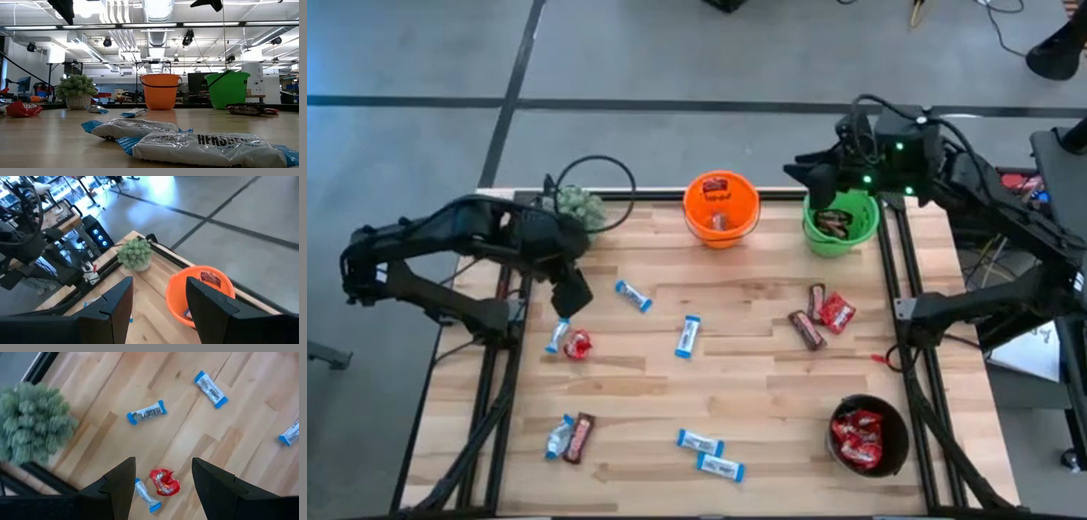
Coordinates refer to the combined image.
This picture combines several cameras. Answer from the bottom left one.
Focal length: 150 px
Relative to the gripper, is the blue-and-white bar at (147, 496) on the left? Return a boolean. True
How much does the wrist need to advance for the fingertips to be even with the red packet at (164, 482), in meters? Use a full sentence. The remaining forward travel before the fingers are even with the red packet at (164, 482) is 0.195m.
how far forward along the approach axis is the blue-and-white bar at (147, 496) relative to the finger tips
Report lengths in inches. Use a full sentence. Measured along the approach axis, the fingertips are short of the blue-and-white bar at (147, 496) by 7.1in.
